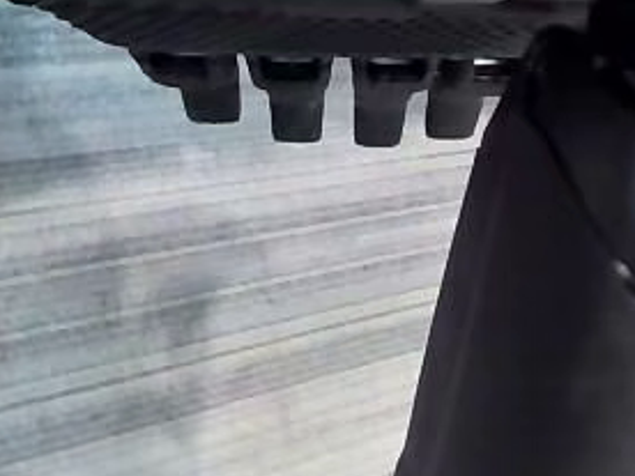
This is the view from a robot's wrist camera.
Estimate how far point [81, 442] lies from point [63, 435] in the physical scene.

around 1.6 centimeters

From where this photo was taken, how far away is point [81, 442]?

around 60.3 centimeters

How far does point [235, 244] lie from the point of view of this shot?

around 63.3 centimeters

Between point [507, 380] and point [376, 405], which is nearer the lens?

point [507, 380]

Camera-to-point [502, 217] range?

around 5.8 centimeters

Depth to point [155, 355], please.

around 61.7 centimeters

